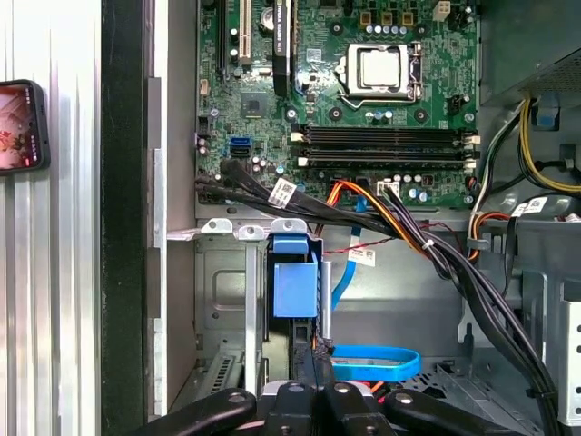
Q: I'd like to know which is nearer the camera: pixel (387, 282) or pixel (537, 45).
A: pixel (537, 45)
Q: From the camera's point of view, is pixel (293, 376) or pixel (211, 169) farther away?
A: pixel (211, 169)
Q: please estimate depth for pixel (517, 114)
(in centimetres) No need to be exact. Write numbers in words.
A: thirty-one centimetres
